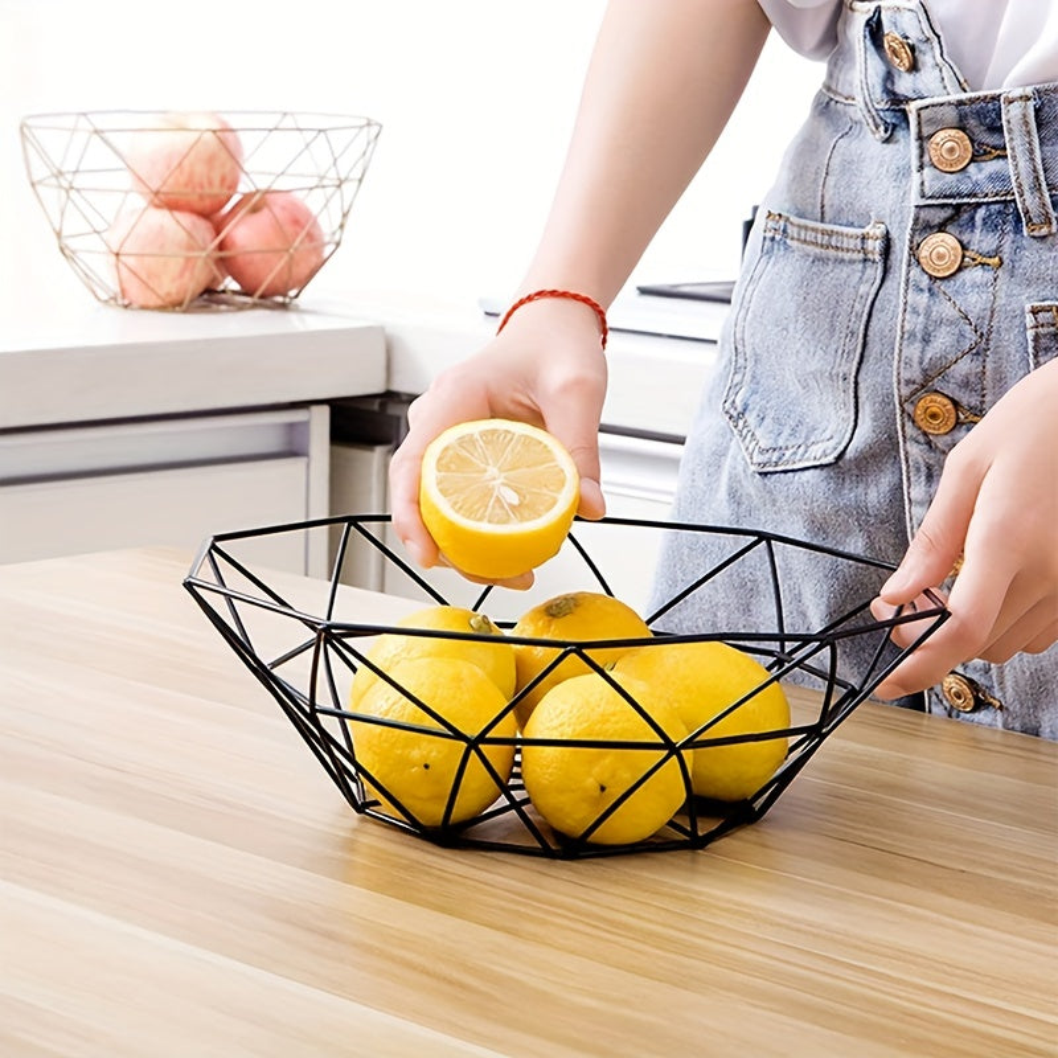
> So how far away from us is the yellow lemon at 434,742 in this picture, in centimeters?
92.4 centimeters
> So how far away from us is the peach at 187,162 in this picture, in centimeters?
200.3 centimeters
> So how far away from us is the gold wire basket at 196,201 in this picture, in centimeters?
202.5 centimeters
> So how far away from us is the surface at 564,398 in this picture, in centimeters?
108.4 centimeters
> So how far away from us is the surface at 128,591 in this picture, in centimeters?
125.6 centimeters
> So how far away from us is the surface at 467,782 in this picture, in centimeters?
93.1 centimeters
